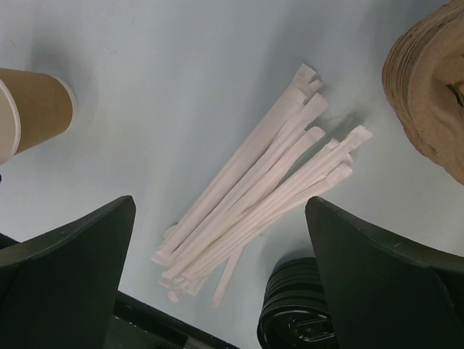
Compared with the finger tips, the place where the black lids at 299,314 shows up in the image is lower.
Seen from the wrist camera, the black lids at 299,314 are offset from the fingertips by 6.9cm to the right.
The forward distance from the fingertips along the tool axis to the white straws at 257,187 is 8.4cm.
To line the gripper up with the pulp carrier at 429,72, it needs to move 10.8cm to the right.
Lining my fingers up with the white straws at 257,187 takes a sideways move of 3.5cm to the right.
